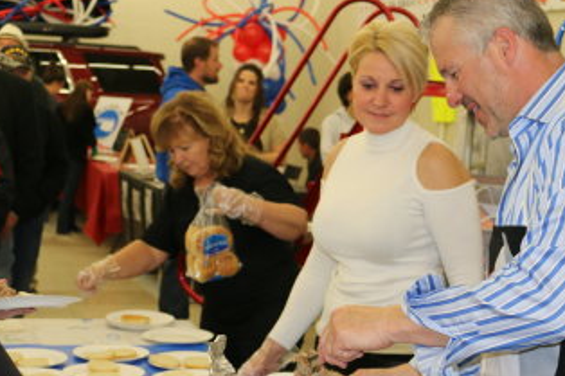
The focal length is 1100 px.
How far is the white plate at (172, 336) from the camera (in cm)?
342.2
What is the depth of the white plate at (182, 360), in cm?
310.4
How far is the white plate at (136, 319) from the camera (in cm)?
359.0
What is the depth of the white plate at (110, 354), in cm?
314.5
